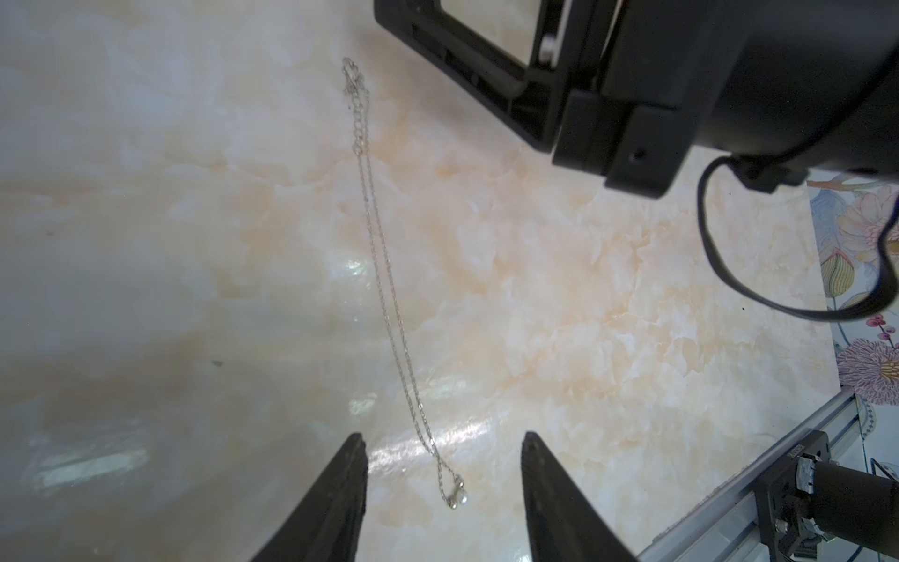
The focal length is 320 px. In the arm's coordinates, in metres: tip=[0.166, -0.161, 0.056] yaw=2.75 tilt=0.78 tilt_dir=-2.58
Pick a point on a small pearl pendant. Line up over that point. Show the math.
Small pearl pendant: at (459, 496)
Where the gripper would land: (391, 413)
Error right in the picture: about 0.035 m
Error up in the picture: about -0.040 m
Picture right, in the arm's axes = (cos(yaw), sin(yaw)) = (cos(2.75), sin(2.75)) = (-0.924, 0.382)
Picture up, in the arm's axes = (-sin(yaw), cos(yaw)) = (-0.382, -0.924)
Move = error right * picture right + error up * picture up = 0.035 * (-0.924, 0.382) + (-0.040) * (-0.382, -0.924) = (-0.017, 0.050) m
New position = tip + move = (0.166, -0.161) + (-0.017, 0.050) = (0.149, -0.111) m
Distance to move = sqrt((-0.017)^2 + 0.050^2) = 0.053 m
Lined up already (within 0.02 m)? 0.053 >= 0.02, so no
